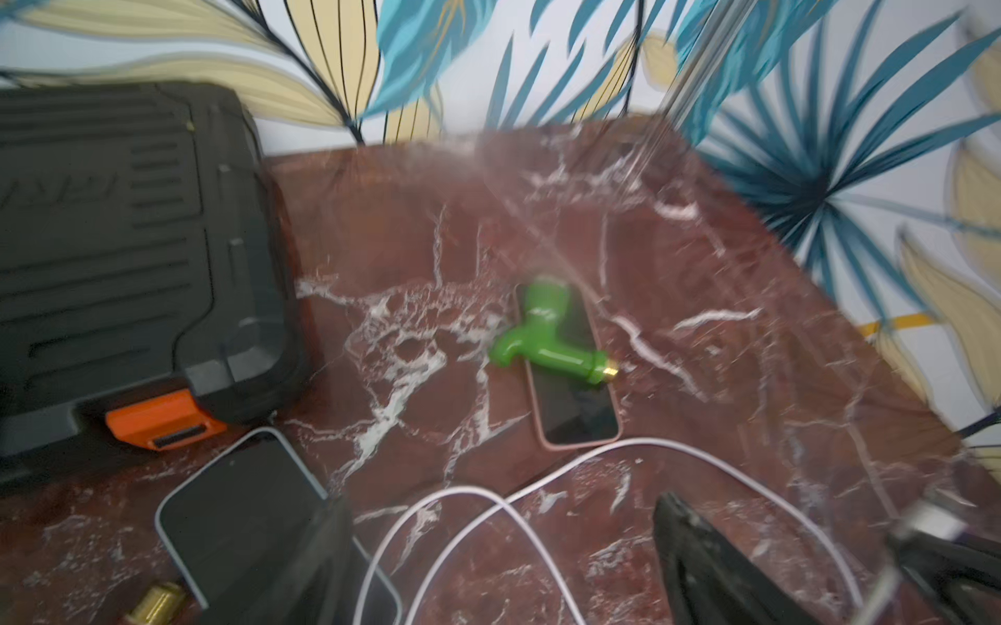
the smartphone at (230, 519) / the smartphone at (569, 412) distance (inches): 10
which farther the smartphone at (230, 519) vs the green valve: green valve
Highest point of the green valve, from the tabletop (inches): 2
